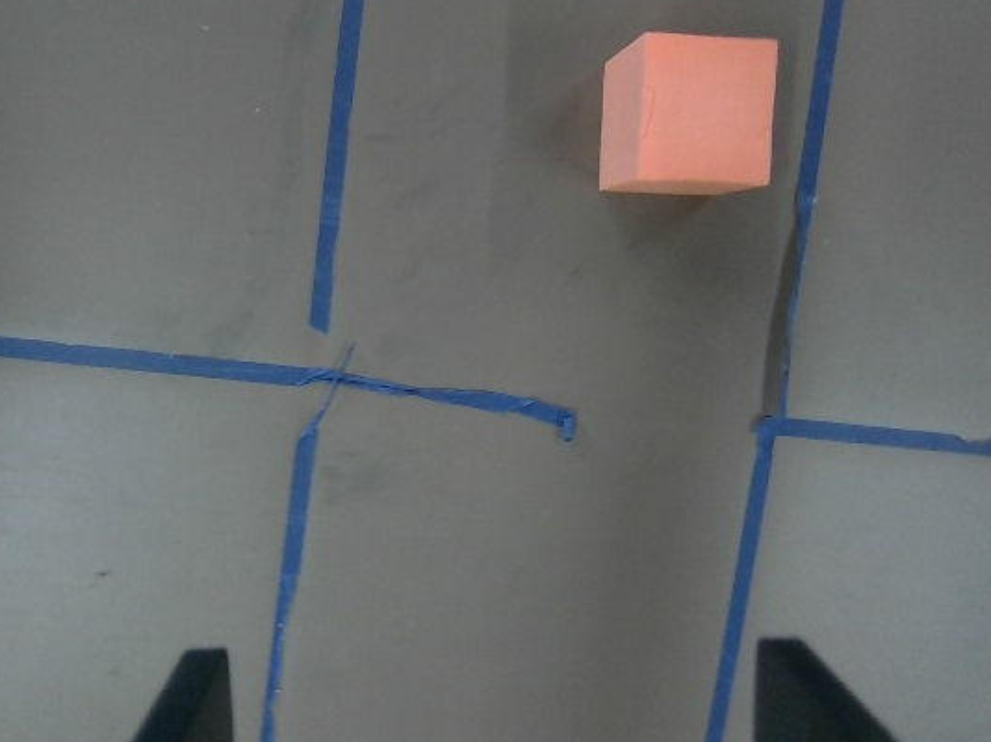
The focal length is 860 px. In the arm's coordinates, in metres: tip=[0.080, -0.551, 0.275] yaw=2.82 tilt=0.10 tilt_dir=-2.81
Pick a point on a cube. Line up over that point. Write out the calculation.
Cube: at (689, 99)
Going straight down, the gripper lands at: (403, 438)
Gap right in the picture ≈ 0.121 m
Gap up in the picture ≈ 0.152 m
Picture right, in the arm's axes = (cos(yaw), sin(yaw)) = (cos(2.82), sin(2.82)) = (-0.949, 0.316)
Picture up, in the arm's axes = (-sin(yaw), cos(yaw)) = (-0.316, -0.949)
Move = gap right × picture right + gap up × picture up = 0.121 × (-0.949, 0.316) + 0.152 × (-0.316, -0.949) = (-0.163, -0.106) m
Target = tip + move = (0.080, -0.551) + (-0.163, -0.106) = (-0.083, -0.657) m
Distance to move = √((-0.163)² + (-0.106)²) = 0.194 m
Lined up before the move (within 0.02 m)? 0.194 ≥ 0.02, so no
